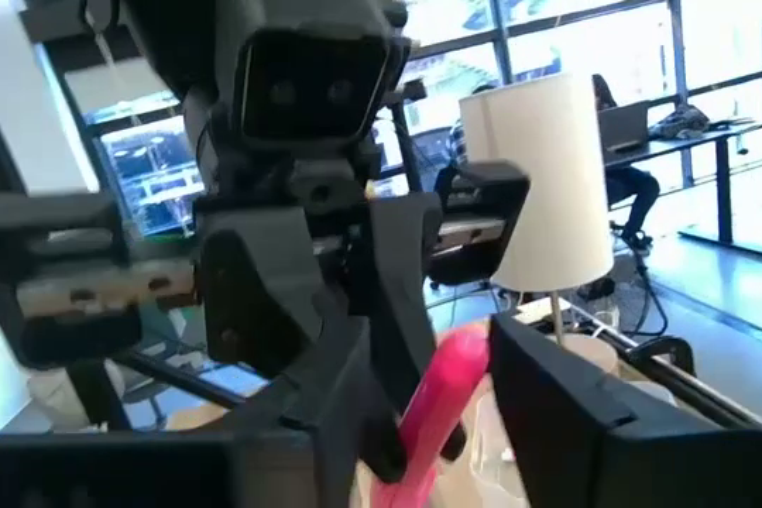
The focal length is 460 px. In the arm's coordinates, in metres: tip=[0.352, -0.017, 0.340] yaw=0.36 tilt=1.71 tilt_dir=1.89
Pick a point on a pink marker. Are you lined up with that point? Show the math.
Pink marker: pixel (457, 367)
Going straight down, the gripper lands at: (460, 436)
Gap right in the picture ≈ 0.004 m
Gap up in the picture ≈ -0.010 m, after correcting for the viewing angle (in raw pixels, the point is above the landing spot)
Picture right, in the arm's axes = (cos(yaw), sin(yaw)) = (cos(0.36), sin(0.36)) = (0.936, 0.352)
Picture up, in the arm's axes = (-sin(yaw), cos(yaw)) = (-0.352, 0.936)
Move = gap right × picture right + gap up × picture up = 0.004 × (0.936, 0.352) + (-0.010) × (-0.352, 0.936) = (0.007, -0.008) m
New position = tip + move = (0.352, -0.017) + (0.007, -0.008) = (0.359, -0.025) m
Length of the move = √(0.007² + (-0.008)²) = 0.011 m
Lined up (within 0.02 m)? 0.011 < 0.02, so yes
